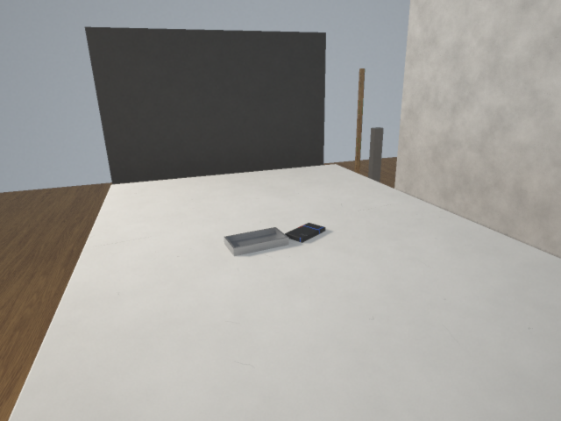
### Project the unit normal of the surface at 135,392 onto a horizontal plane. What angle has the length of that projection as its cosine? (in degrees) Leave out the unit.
90

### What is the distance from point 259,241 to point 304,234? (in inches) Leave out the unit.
2.4

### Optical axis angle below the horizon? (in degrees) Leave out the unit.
19

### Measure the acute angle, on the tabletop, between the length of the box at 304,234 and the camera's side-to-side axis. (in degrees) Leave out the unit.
48

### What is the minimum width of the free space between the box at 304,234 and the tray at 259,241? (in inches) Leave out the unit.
0.2

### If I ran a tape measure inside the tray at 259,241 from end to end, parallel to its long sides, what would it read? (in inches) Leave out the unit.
2.7

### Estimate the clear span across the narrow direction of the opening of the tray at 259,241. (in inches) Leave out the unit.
1.4

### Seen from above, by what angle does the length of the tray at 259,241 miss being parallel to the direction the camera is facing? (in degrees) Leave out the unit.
66

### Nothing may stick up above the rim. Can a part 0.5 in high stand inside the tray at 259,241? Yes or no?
No

